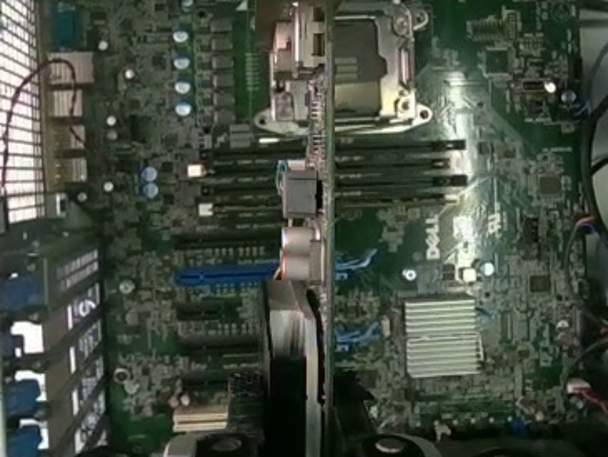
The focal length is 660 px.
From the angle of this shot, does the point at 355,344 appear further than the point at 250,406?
Yes

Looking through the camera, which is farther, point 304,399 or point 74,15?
point 74,15

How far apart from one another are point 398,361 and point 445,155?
0.404 feet

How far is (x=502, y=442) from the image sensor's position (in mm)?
381

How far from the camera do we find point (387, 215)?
1.265 ft

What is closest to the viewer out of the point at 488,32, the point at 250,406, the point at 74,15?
the point at 250,406

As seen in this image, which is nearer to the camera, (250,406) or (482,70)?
(250,406)

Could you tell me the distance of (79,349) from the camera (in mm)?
321

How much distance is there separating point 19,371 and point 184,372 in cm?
12.8

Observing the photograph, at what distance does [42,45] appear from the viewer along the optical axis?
1.080 ft

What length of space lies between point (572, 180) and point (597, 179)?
0.024 meters

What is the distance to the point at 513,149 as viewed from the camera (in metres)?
0.390

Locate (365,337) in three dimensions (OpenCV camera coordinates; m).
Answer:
(0.036, 0.063, 0.389)

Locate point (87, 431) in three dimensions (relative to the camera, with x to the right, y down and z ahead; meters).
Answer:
(-0.110, 0.103, 0.331)

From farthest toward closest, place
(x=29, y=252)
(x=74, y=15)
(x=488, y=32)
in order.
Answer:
(x=488, y=32)
(x=74, y=15)
(x=29, y=252)

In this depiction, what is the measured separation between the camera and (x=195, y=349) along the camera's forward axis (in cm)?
37.9

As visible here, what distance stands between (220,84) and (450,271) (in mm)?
172

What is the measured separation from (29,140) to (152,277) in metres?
0.109

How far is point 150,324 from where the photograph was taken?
14.93 inches

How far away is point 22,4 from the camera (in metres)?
0.303

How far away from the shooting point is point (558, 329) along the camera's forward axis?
1.316 feet

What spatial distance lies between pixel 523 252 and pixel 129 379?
24.3cm

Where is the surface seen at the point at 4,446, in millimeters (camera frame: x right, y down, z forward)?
(-106, 77, 229)
